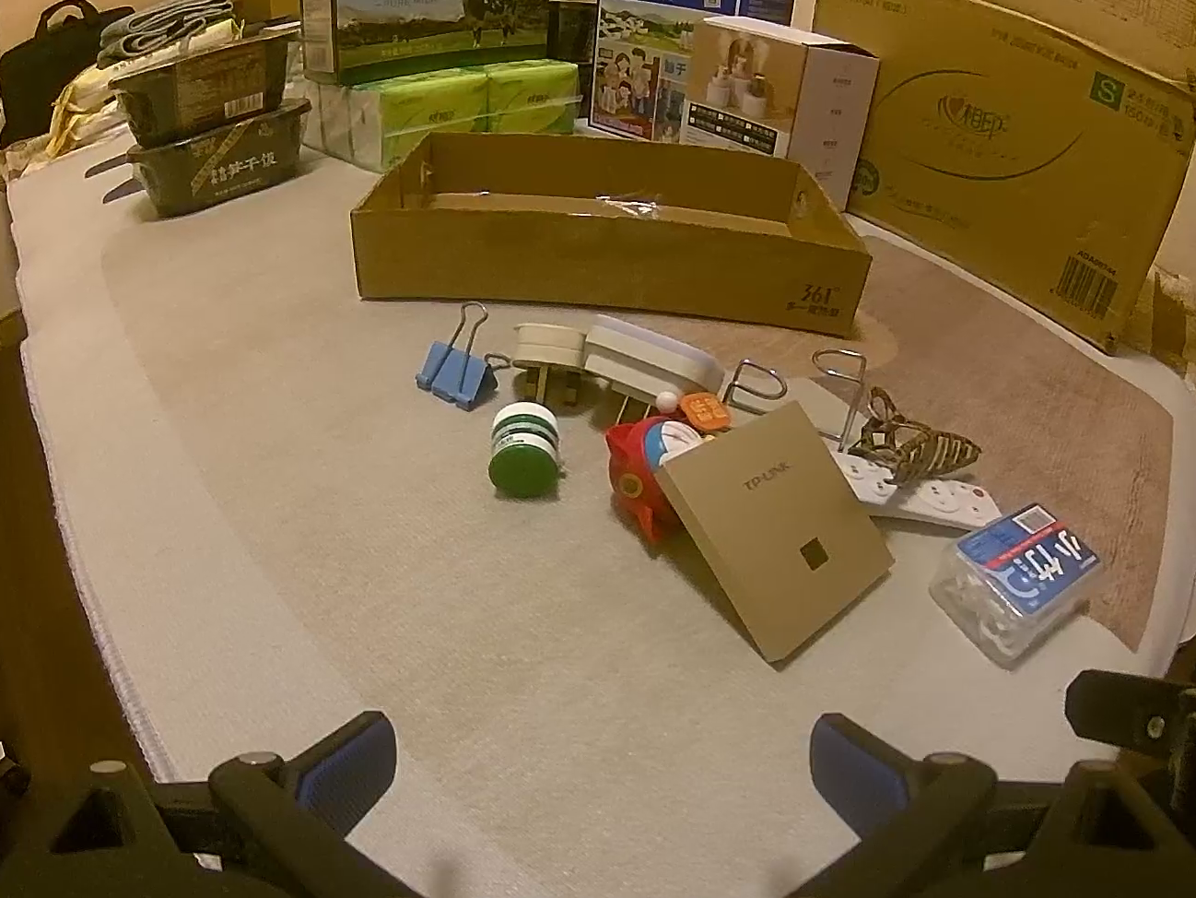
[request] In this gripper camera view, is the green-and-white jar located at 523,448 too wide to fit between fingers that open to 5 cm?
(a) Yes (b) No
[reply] (b) No
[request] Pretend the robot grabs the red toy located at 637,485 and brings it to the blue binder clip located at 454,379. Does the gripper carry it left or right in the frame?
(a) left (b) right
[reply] (a) left
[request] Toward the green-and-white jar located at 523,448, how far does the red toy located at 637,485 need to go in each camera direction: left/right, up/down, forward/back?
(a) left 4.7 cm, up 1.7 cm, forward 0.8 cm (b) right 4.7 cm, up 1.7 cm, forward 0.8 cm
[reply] (a) left 4.7 cm, up 1.7 cm, forward 0.8 cm
